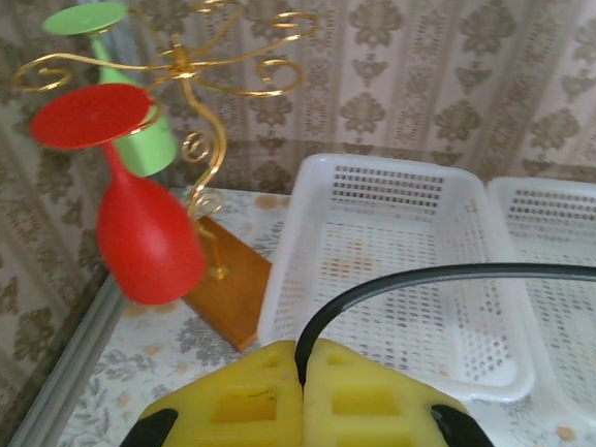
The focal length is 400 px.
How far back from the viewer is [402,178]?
2.003ft

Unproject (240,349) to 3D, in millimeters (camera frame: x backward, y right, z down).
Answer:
(-488, -70, 152)

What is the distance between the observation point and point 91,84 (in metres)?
0.52

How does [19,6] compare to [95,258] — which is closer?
[19,6]

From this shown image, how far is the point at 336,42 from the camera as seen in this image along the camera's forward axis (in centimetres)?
53.9

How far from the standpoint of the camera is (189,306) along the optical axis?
0.54 metres

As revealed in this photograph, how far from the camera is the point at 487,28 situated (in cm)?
50.3

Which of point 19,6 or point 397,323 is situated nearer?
point 19,6

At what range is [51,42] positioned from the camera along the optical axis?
453 millimetres

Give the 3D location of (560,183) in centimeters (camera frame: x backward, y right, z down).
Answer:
(-57.8, 38.0, -5.8)

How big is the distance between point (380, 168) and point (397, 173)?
0.03 m

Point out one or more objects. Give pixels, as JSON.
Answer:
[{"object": "black cable", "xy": [459, 272]}]

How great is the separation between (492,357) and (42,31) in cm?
60.6

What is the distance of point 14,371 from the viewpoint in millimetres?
461

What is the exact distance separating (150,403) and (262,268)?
212mm

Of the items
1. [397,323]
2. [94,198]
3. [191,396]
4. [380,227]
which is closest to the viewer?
[191,396]

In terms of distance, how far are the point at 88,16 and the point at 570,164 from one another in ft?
2.23

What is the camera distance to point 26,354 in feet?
1.56
